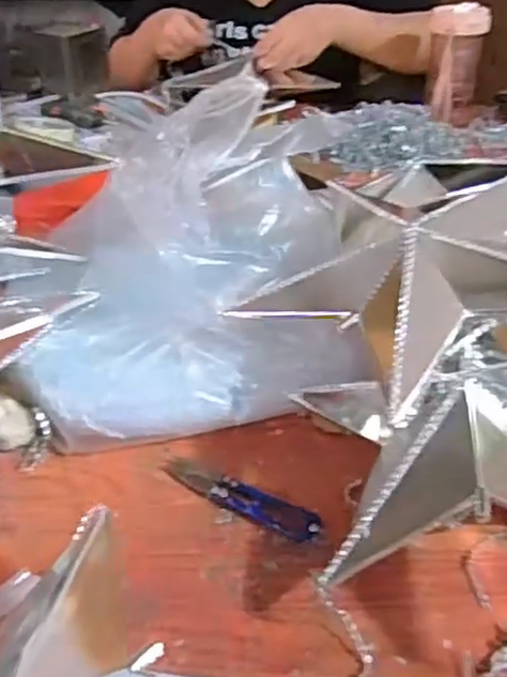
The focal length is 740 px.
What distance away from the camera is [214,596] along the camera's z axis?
1.456 feet

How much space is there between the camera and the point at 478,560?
470 mm

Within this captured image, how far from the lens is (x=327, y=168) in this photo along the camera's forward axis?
105.2 cm

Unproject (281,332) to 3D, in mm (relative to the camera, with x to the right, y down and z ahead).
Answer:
(20, -5, 557)

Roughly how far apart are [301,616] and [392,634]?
0.167 feet

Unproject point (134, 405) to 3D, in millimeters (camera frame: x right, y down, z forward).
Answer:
(-87, 49, 537)

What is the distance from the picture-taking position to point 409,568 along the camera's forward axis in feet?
1.530

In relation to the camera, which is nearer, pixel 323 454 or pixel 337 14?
pixel 323 454

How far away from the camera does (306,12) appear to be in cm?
115.9

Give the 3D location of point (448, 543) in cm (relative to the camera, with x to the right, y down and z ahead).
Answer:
(12.2, 12.9, 48.2)

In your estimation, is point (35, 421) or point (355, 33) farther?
point (355, 33)

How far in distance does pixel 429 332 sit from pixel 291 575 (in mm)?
170

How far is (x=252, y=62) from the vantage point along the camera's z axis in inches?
46.32

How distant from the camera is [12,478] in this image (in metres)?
0.514

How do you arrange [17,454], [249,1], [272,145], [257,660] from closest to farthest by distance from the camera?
[257,660] < [17,454] < [272,145] < [249,1]

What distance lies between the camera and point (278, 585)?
45.1 cm

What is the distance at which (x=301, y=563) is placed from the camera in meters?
0.464

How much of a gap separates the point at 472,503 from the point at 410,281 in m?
0.143

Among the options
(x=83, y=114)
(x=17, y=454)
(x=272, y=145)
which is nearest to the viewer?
(x=17, y=454)

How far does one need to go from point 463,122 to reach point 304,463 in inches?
33.81

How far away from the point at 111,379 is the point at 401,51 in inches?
37.98

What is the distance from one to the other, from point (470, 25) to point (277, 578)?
3.131 ft

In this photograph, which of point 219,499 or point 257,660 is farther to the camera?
point 219,499
